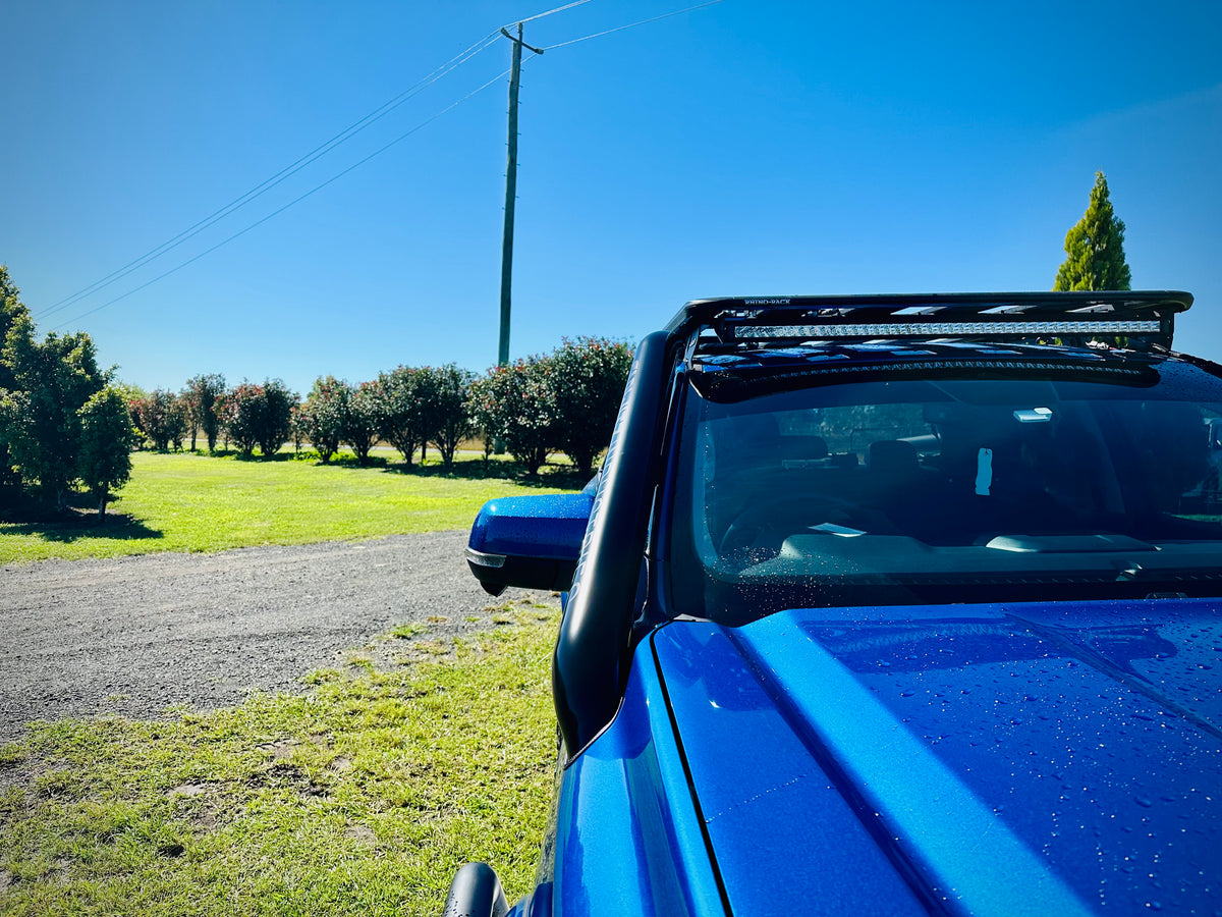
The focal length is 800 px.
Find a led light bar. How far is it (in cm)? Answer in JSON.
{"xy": [941, 328], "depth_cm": 181.3}
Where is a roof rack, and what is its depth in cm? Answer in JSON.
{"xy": [941, 319], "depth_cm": 179.8}
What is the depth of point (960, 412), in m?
1.869
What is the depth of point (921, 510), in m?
1.770
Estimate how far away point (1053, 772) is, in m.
0.965
